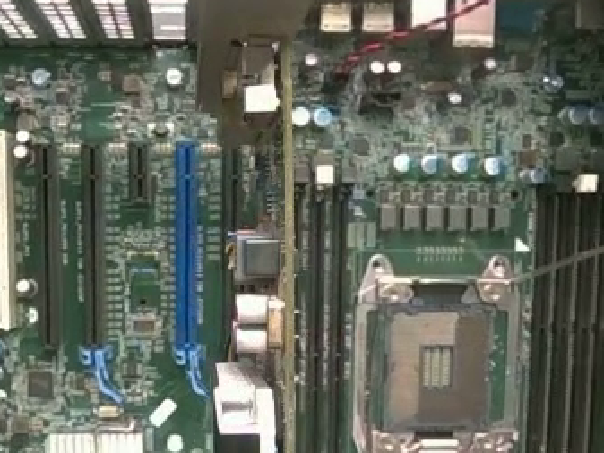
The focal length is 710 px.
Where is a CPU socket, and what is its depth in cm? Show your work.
Position in the image: (434, 339)
Opposite edges: (354, 363), (517, 366)
Apparent span = sqrt((517 - 354)^2 + (366 - 363)^2) = 163 px
Actual span: about 7.7 cm
Depth = focal length * actual span / apparent span = 710 * 7.7 / 163 = 33.5 cm
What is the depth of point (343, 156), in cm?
31.6
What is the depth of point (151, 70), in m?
0.31
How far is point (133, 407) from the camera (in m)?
0.32
